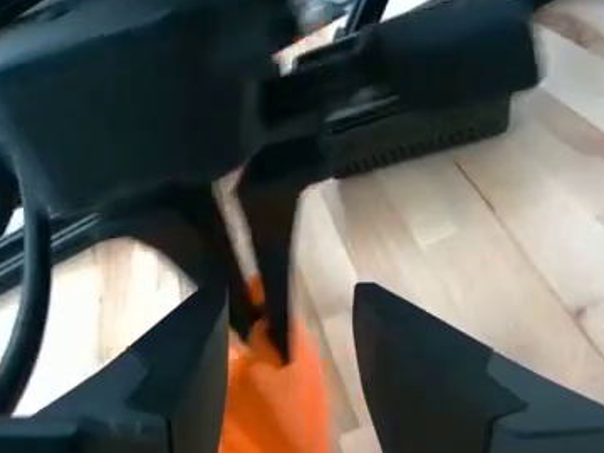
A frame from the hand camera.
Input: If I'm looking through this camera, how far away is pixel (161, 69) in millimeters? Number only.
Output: 92
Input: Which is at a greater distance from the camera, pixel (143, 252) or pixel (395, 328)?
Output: pixel (143, 252)
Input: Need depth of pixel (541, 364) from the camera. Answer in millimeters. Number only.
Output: 278
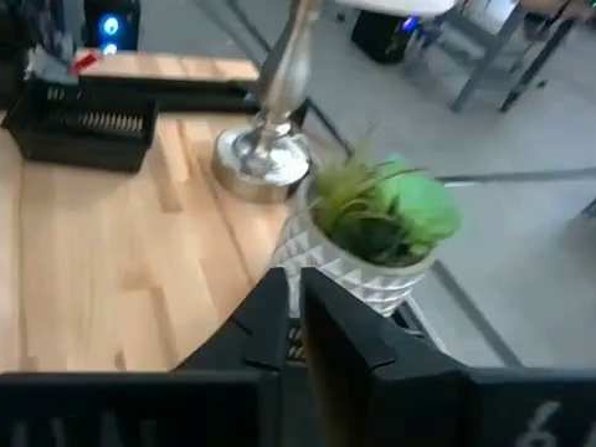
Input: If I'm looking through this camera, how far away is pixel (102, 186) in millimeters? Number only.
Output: 454
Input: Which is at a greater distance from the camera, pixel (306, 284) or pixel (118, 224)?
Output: pixel (118, 224)
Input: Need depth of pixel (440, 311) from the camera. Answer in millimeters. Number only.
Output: 1781
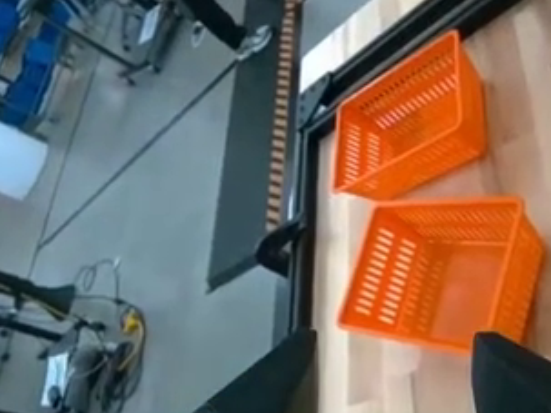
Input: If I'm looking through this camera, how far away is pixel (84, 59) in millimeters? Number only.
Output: 6126
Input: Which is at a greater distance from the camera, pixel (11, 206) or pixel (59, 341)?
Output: pixel (11, 206)
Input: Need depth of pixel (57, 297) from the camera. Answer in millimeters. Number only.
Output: 3749
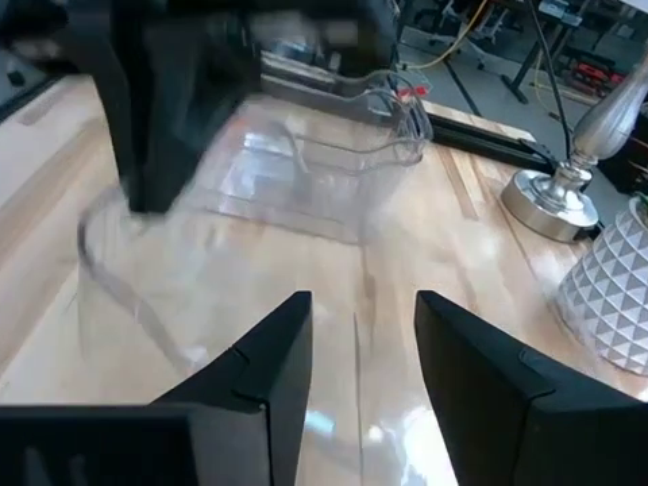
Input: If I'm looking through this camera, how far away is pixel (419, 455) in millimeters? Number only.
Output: 293
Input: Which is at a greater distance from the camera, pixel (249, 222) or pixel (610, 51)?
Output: pixel (610, 51)
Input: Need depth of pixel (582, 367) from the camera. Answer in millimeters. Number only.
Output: 403
